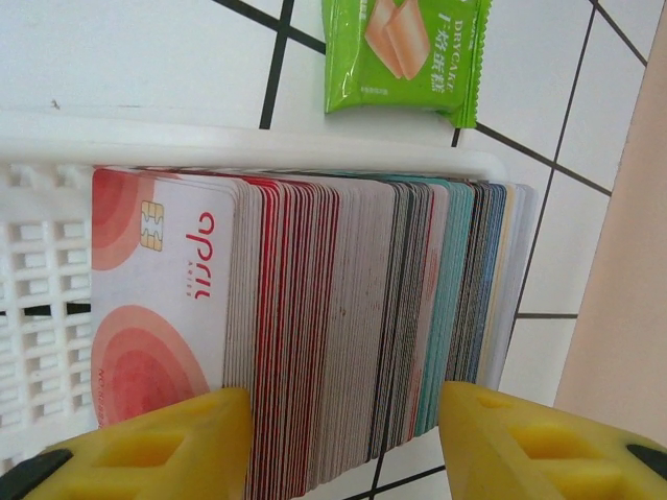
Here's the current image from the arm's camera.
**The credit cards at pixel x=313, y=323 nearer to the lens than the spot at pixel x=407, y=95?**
yes

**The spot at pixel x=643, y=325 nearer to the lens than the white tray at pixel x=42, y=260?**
no

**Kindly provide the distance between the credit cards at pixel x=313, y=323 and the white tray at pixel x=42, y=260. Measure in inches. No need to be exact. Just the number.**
3

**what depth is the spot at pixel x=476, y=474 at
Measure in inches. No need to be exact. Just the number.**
3

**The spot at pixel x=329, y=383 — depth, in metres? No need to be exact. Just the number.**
0.10

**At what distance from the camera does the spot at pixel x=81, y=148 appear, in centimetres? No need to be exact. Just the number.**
11

